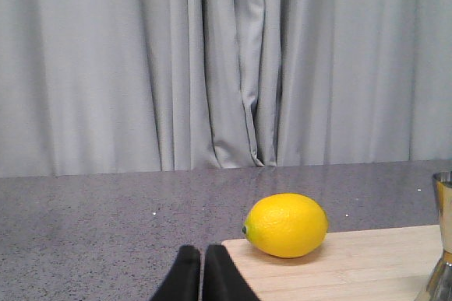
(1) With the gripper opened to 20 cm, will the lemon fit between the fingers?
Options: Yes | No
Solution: Yes
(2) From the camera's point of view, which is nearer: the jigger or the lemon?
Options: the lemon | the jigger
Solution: the jigger
